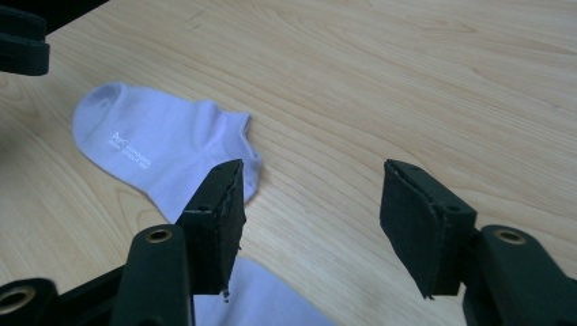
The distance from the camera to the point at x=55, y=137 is 10 in.
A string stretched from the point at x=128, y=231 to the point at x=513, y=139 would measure 10 in.
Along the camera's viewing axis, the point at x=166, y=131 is 9 in out.
